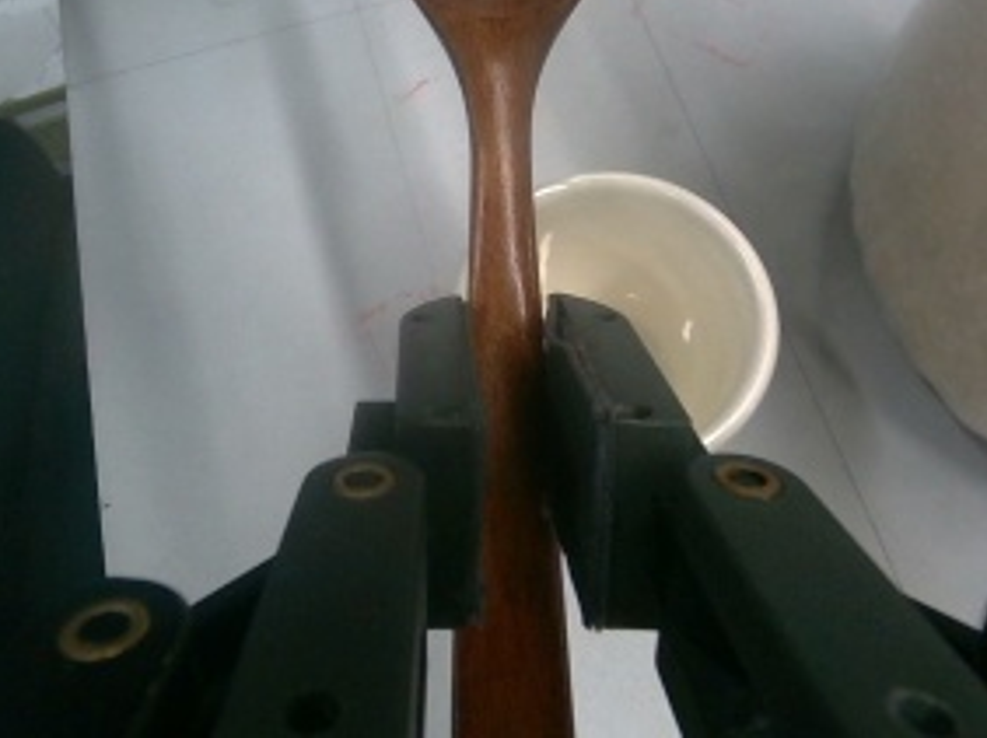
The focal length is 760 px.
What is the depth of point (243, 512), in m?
0.211
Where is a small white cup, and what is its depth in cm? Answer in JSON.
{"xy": [645, 253], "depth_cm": 17.5}
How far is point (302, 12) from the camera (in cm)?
26.9
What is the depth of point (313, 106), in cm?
25.5
